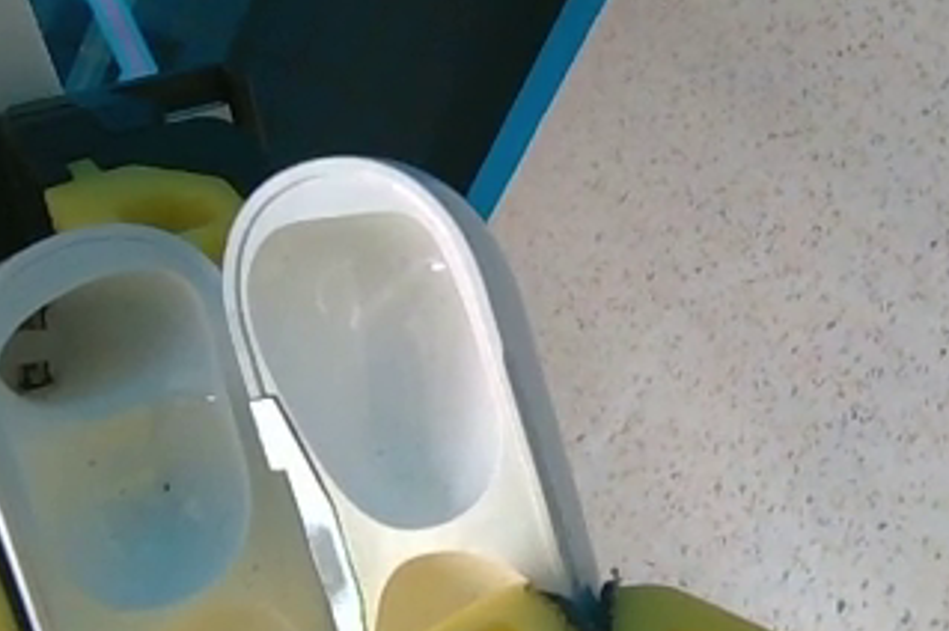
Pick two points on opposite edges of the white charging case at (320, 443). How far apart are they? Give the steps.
Actual span ≈ 4.5 cm
Opposite edges: (7, 556), (537, 366)
Apparent span = √((537 − 7)² + (556 − 366)²) = 563 px
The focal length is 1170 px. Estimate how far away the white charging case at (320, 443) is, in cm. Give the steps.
Distance = focal length × actual span ÷ apparent span = 1170 × 4.5 ÷ 563 = 9.4 cm
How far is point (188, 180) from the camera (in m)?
0.140
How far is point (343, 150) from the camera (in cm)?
73.4
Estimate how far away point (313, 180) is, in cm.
9.1
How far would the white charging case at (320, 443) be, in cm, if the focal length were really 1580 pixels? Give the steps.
Distance = focal length × actual span ÷ apparent span = 1580 × 4.5 ÷ 563 = 12.6 cm
